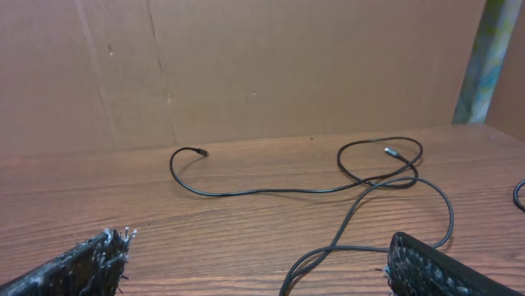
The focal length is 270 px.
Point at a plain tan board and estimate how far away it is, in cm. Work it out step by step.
Location: (285, 68)
Endpoints: (166, 71), (463, 71)
Apparent span = 463 - 166 = 297 px
Physical span ≈ 66.4 cm
Depth = focal length * physical span / apparent span = 270 * 66.4 / 297 = 60.4 cm
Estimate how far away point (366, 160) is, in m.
0.516
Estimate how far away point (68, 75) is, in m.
0.574
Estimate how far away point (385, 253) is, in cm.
31.4
